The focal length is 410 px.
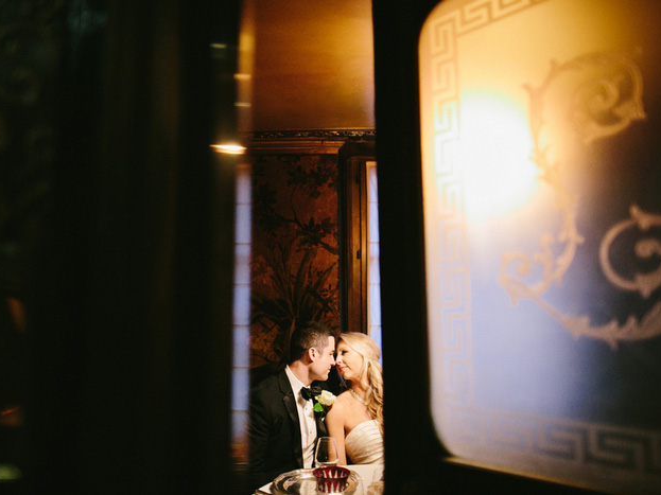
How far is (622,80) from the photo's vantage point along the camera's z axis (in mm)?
650

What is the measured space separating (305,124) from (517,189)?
103 inches

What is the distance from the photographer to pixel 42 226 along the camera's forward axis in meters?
0.76

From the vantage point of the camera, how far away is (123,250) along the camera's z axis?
724mm

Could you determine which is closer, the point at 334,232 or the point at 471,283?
the point at 471,283

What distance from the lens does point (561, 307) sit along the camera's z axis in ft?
2.19

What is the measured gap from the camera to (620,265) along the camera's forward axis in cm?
63

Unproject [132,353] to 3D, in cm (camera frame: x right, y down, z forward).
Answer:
(-34, 18, 70)

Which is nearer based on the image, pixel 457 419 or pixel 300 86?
pixel 457 419

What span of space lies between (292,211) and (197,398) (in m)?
2.65

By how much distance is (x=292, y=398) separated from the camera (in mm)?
2249

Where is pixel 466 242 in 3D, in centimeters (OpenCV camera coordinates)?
(25, -1, 76)

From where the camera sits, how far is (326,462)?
1.53 m

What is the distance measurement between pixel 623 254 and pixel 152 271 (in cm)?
78

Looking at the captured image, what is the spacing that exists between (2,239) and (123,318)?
30 centimetres

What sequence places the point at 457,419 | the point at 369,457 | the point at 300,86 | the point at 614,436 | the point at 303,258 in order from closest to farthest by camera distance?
1. the point at 614,436
2. the point at 457,419
3. the point at 369,457
4. the point at 300,86
5. the point at 303,258

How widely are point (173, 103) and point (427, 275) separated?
581mm

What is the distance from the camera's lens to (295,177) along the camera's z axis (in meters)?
3.37

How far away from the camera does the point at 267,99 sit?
2756mm

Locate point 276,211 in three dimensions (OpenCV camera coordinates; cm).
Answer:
(-44, -29, 333)

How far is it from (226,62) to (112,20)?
0.21 m

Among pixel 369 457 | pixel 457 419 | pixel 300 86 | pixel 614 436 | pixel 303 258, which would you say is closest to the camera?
pixel 614 436

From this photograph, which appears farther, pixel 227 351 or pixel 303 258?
pixel 303 258
